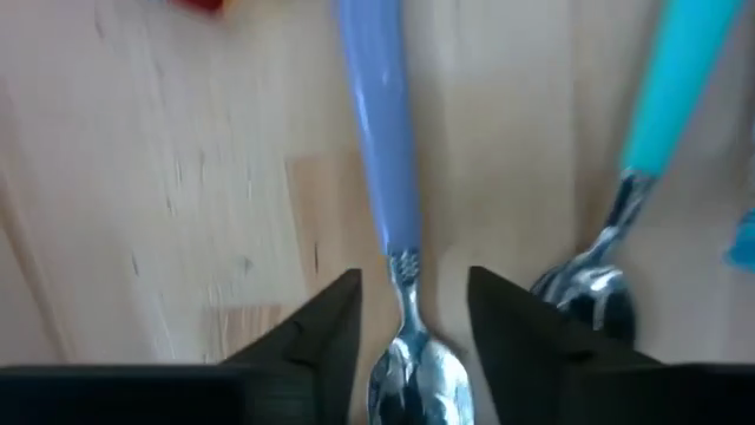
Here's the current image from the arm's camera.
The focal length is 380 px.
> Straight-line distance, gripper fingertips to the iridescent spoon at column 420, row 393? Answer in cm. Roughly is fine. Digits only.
4
